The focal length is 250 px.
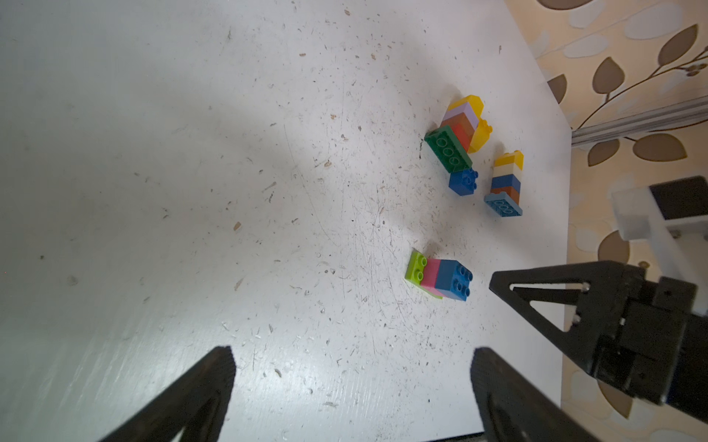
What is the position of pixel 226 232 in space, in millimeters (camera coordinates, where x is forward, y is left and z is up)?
(175, 90, -7)

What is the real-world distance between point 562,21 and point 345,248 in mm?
662

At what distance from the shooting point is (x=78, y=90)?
0.135 m

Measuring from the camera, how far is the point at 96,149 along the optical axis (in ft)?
0.454

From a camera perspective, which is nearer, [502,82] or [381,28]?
[381,28]

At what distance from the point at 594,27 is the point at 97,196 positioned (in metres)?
0.820

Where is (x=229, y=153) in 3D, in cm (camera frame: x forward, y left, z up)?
(17.9, 8.9, 4.7)

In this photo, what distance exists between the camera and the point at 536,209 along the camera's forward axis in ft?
1.709

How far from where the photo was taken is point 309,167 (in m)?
0.215

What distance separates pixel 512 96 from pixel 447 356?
1.519 ft

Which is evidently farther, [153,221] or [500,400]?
[153,221]

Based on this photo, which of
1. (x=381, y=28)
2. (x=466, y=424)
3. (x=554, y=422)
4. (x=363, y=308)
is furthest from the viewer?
(x=466, y=424)

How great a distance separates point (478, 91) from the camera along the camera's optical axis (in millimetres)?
401

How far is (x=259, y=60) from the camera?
0.639 feet

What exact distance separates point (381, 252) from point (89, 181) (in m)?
0.220

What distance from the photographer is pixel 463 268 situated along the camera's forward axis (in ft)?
0.887

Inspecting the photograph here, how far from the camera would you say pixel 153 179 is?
6.00 inches
